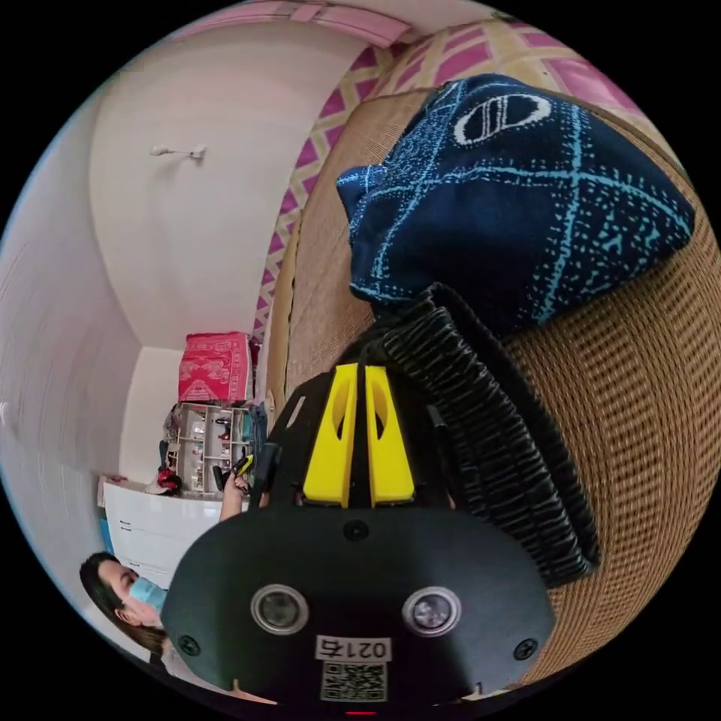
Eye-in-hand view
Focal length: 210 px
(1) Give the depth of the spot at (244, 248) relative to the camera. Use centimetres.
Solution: Approximately 171.9 cm.
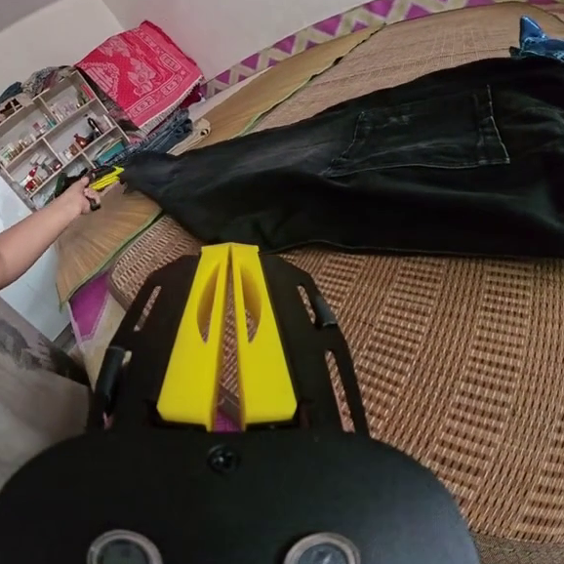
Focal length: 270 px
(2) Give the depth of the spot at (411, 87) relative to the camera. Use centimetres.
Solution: Approximately 34.3 cm.
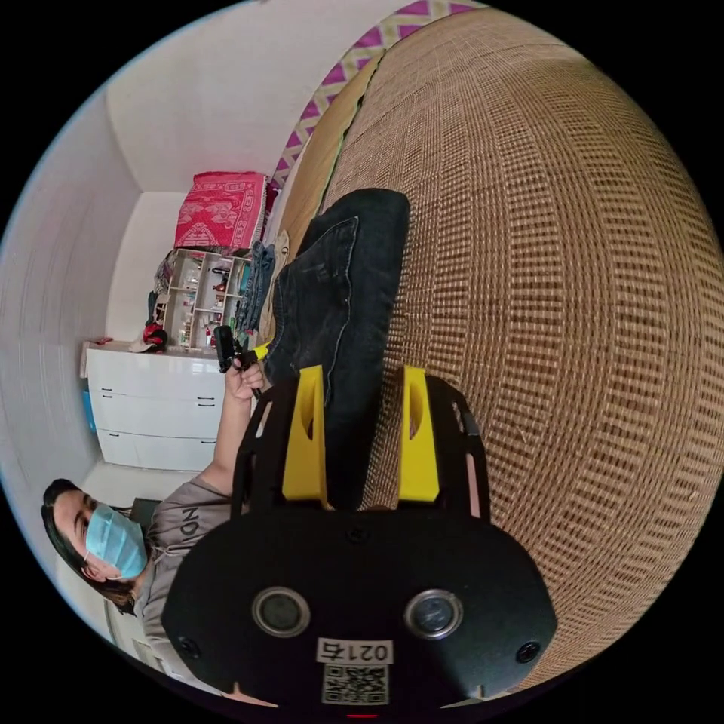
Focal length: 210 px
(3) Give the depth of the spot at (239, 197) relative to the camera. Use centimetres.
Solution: Approximately 184.8 cm.
